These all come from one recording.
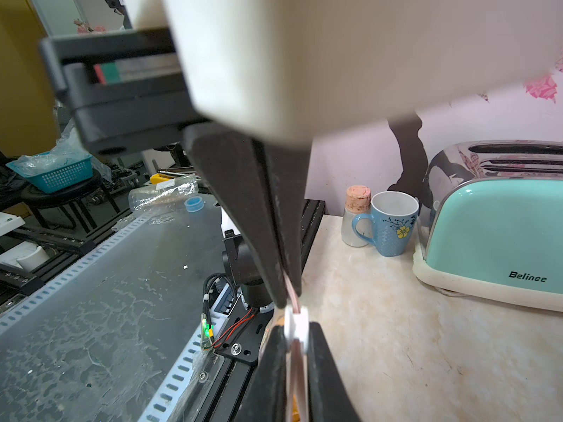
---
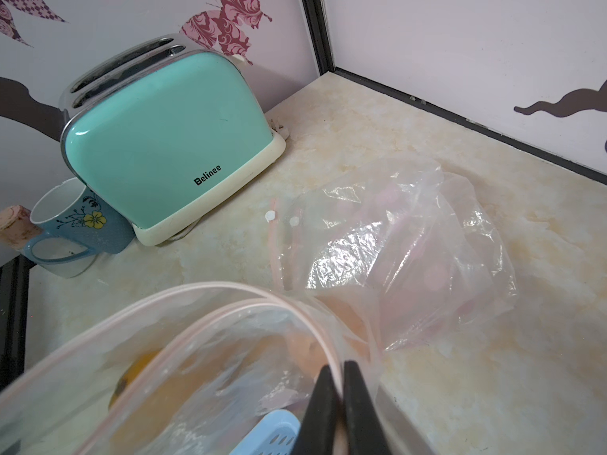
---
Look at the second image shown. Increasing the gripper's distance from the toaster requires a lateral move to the right.
